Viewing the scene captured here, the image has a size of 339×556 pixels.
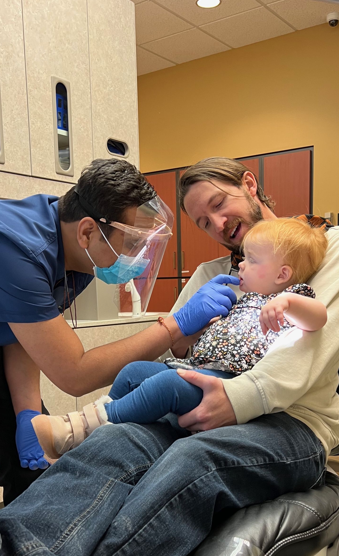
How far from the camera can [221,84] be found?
4.95 m

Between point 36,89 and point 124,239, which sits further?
point 36,89

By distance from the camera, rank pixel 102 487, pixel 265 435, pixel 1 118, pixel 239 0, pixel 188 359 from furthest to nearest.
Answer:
pixel 239 0, pixel 1 118, pixel 188 359, pixel 265 435, pixel 102 487

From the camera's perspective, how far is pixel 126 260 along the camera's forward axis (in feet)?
4.66

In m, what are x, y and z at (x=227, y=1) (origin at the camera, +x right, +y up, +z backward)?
(0.48, 2.26, -3.92)

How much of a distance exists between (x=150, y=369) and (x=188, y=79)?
4.60 meters

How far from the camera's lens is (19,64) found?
236 cm

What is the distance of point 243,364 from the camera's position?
121 cm

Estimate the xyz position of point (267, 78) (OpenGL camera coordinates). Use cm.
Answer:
(95, 194, -467)

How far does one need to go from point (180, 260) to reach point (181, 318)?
3.68 meters

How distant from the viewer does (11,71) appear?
2.32m

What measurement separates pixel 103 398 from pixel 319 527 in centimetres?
54

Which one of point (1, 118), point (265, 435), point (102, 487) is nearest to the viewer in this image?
point (102, 487)

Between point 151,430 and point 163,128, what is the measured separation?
4733 mm

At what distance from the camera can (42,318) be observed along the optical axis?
1250 mm

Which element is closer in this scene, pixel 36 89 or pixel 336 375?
pixel 336 375

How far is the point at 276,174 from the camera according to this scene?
4628 mm

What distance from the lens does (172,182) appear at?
5249 mm

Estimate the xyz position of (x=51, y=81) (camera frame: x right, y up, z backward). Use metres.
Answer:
(-0.62, 1.03, -2.50)

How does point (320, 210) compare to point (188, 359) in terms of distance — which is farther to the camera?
point (320, 210)

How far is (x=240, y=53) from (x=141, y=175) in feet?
13.1

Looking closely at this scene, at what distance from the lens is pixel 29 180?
7.90 ft

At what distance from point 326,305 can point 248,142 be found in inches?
154
